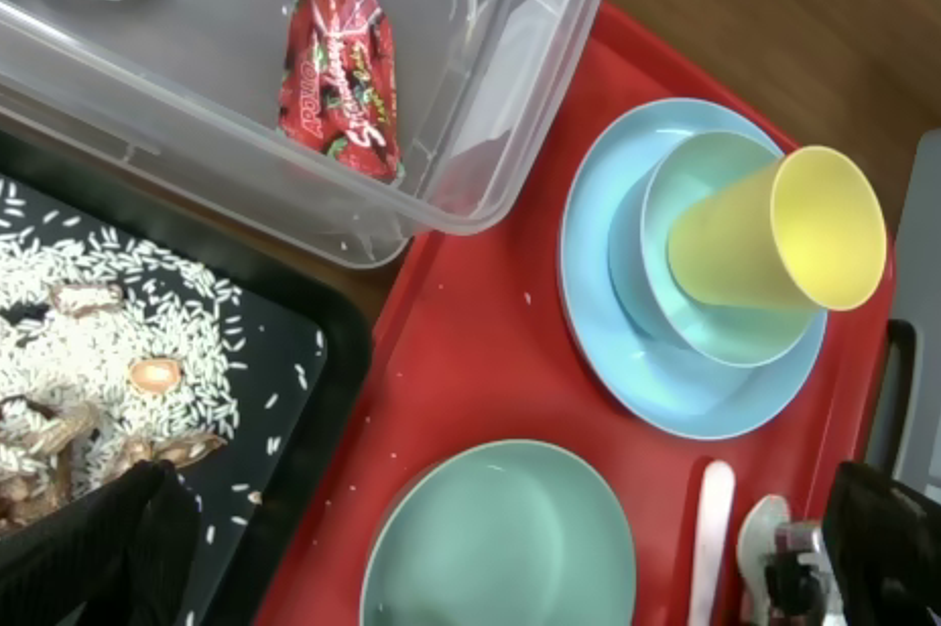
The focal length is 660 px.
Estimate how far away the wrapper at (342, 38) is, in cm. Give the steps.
Real size ≈ 4.5 cm
Opposite edges: (289, 38), (391, 38)
Size in pixels = 391 − 289 = 102 px
Depth = focal length × real size / size in pixels = 660 × 4.5 / 102 = 29.1 cm
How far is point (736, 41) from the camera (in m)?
0.427
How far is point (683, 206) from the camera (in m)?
0.359
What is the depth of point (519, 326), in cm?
33.1
